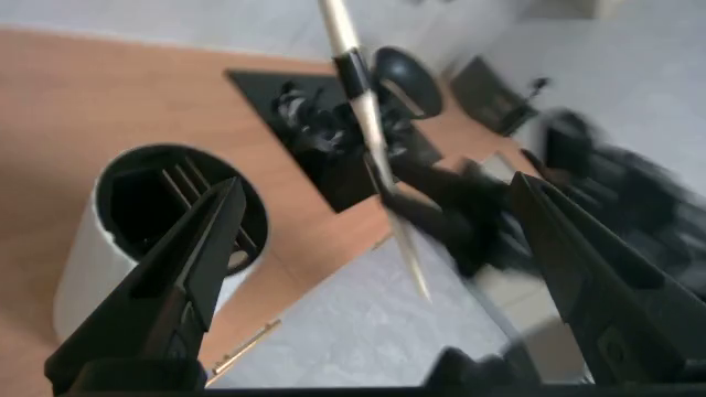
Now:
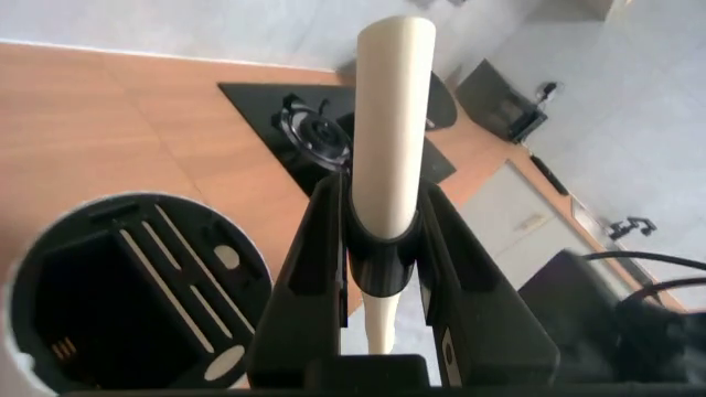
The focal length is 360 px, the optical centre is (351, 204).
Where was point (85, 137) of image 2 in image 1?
[112, 112]
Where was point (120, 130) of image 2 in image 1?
[141, 108]
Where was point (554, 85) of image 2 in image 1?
[545, 81]
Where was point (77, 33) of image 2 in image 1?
[103, 23]
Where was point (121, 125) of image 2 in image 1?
[141, 103]
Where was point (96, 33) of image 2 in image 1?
[119, 23]
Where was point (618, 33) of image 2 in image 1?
[606, 32]
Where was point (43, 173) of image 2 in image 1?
[80, 140]
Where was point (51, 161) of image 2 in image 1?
[86, 130]
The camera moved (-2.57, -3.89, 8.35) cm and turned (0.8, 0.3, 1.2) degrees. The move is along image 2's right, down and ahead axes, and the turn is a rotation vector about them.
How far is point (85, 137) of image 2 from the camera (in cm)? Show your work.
In image 1: (112, 112)
Lens distortion: small
With the camera's turn undone = (112, 112) rotated by (-0.8, -0.3, -1.2) degrees = (108, 122)
Disparity in x = 108 - 85 = 23 px
Pixels from centre = 108 - 351 = -243 px
Depth = (focal length * move right - pixels from centre * move ahead) / disparity = (360 * (-2.57) - (-243) * 8.35) / 23 = (-925.2 - (-2029.05)) / 23 = 1103.85 / 23 = 48.0 cm
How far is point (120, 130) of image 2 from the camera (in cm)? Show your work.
In image 1: (141, 108)
Lens distortion: small
With the camera's turn undone = (141, 108) rotated by (-0.8, -0.3, -1.2) degrees = (137, 118)
Disparity in x = 137 - 120 = 17 px
Pixels from centre = 137 - 351 = -214 px
Depth = (focal length * move right - pixels from centre * move ahead) / disparity = (360 * (-2.57) - (-214) * 8.35) / 17 = (-925.2 - (-1786.9)) / 17 = 861.7 / 17 = 50.7 cm
